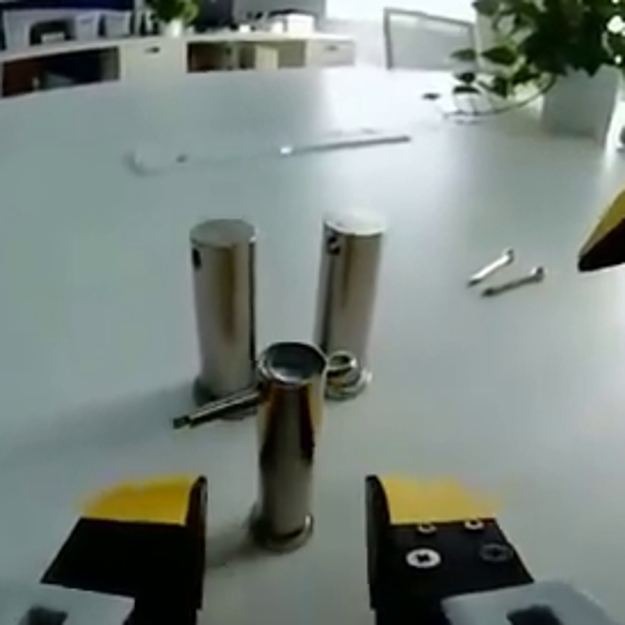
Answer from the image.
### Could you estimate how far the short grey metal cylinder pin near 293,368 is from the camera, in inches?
3.7 in.

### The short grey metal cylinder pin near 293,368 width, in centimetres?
1.2 cm.

